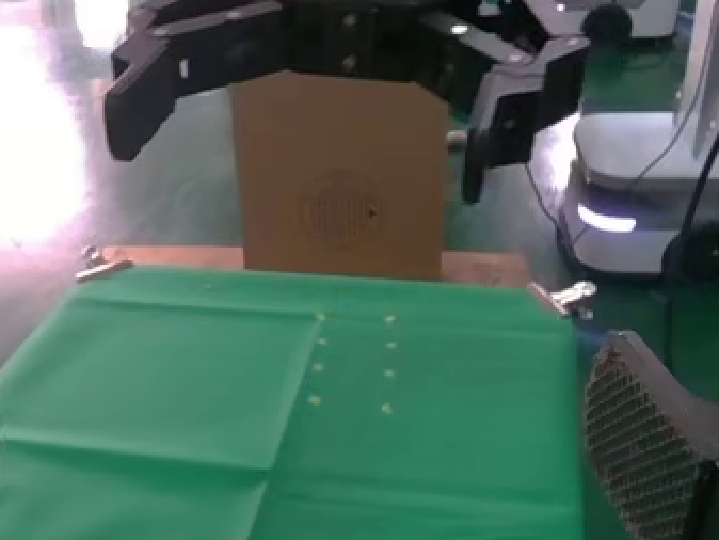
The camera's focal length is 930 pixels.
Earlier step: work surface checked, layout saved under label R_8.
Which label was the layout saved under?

The layout was saved under label R_8.

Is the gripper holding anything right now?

No, the gripper isn't visibly holding anything.

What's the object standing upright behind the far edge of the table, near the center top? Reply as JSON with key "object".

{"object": "brown cardboard box"}

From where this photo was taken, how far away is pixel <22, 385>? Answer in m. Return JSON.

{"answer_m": 0.96}

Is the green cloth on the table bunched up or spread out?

spread out, with creases

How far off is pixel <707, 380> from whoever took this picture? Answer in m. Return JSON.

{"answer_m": 2.17}

